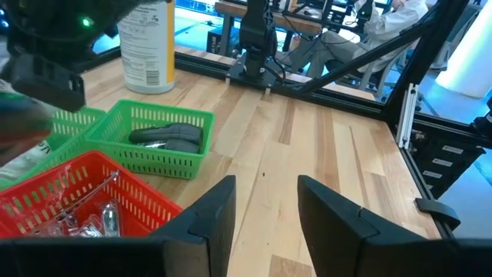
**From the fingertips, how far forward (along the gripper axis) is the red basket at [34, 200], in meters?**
0.115

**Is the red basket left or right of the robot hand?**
left

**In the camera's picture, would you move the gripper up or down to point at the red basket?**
down

